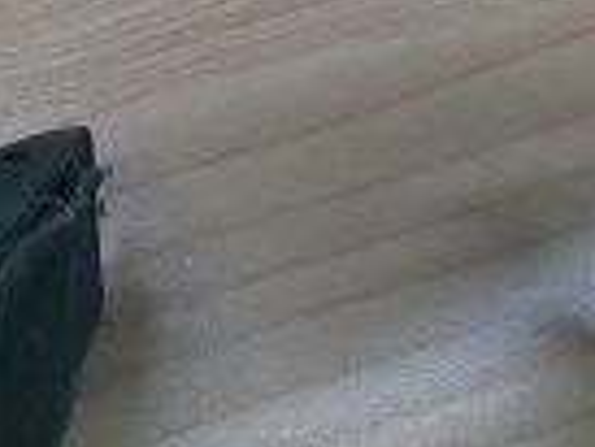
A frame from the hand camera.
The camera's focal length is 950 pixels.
Depth of point (440, 223) from the viewer? A rough figure will do. Reply in plain English. Its depth is about 0.12 metres.
Say the depth of point (484, 23). A rough figure will do. Reply in plain English. About 0.13 metres.
Is point (258, 180) or point (76, 132) the nearer one? Reply in plain English. Going with point (76, 132).
How far away does point (419, 362) sit from the point where this was shot? A rough figure will do. Reply in plain English. It's 0.11 metres away.
How far does point (419, 362) sit from point (484, 23)? A rough figure will do. Reply in plain English. Close to 0.05 metres.
